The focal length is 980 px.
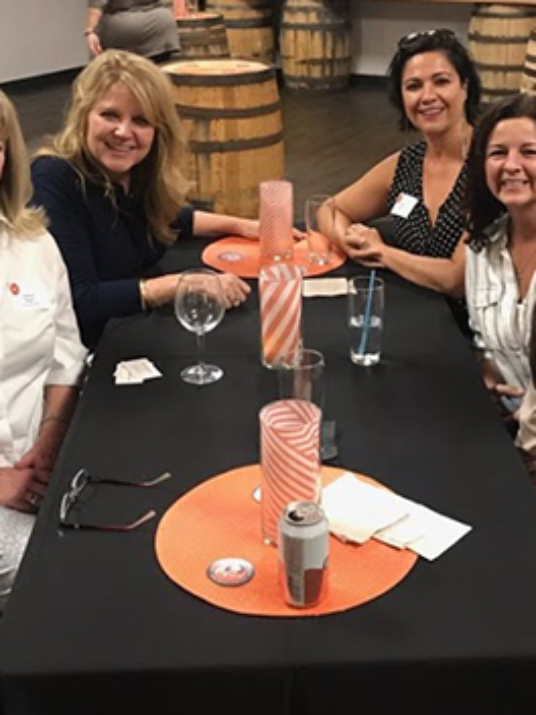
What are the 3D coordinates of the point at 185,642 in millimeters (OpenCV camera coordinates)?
(-100, 347, 1246)

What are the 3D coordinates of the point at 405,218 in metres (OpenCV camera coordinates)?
(0.39, -0.40, 2.76)

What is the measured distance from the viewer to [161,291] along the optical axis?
2.30 metres

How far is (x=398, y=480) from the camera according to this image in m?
1.58

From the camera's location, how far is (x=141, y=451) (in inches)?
66.0

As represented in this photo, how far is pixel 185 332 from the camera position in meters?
2.19

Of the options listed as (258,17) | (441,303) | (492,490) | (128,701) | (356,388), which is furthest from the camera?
(258,17)

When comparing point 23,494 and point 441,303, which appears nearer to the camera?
point 23,494

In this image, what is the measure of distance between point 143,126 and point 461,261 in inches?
34.6

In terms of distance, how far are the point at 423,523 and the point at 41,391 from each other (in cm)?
97

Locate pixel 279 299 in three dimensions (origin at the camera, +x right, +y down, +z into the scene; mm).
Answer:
(22, -114, 1925)

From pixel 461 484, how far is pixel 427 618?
338 mm

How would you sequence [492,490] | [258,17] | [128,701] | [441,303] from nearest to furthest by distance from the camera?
[128,701] → [492,490] → [441,303] → [258,17]

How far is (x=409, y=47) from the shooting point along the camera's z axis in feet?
8.98

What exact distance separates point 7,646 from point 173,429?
56cm

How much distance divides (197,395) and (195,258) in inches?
33.1

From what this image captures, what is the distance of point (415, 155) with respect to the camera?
9.24 ft

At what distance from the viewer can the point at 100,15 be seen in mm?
5378

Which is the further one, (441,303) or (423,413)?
(441,303)

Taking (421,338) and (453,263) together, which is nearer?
(421,338)

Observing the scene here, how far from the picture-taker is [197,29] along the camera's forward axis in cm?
670

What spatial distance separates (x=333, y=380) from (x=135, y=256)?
827 millimetres

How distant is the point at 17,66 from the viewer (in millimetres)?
9023
